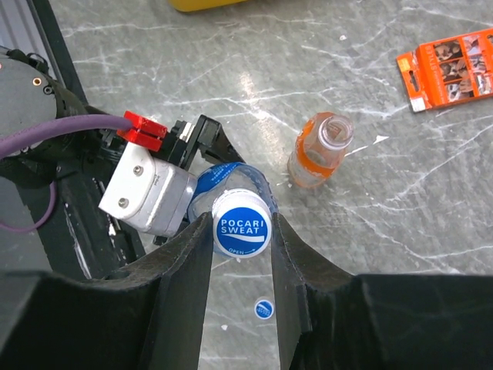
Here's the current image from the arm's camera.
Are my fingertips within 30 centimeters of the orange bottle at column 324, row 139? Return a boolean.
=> True
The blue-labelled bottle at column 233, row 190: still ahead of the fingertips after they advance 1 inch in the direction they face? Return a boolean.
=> False
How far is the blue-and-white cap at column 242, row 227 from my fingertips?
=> 0.011 meters
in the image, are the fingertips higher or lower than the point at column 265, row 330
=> Higher
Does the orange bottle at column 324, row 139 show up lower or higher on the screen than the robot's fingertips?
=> Higher
